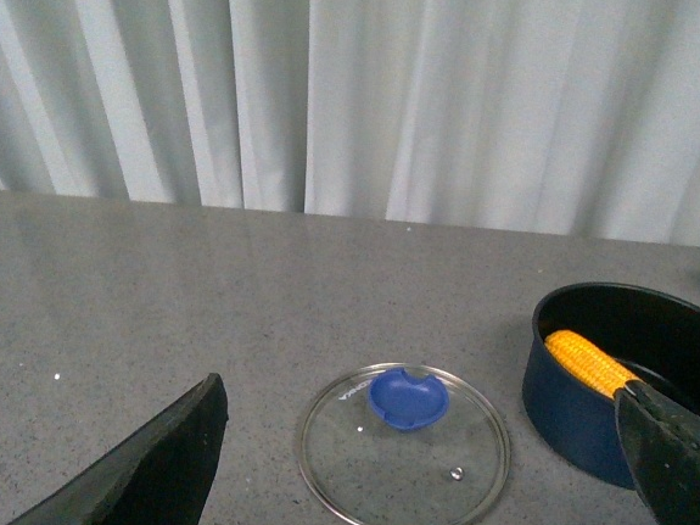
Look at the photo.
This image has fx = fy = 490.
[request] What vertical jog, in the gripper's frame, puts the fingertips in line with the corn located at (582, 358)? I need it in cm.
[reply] 17.7cm down
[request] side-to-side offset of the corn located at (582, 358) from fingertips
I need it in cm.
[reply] 16.5cm right
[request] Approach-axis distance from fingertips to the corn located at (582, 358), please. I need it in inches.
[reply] 9.4in
